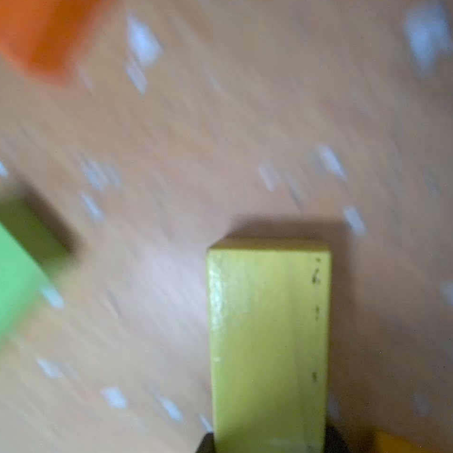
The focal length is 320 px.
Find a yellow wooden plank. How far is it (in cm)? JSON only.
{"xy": [269, 278], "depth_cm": 7.2}
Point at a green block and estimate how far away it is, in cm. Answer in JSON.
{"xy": [1, 254], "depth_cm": 8.2}
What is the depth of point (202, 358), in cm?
9.5
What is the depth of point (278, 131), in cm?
7.7
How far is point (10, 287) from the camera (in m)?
0.084
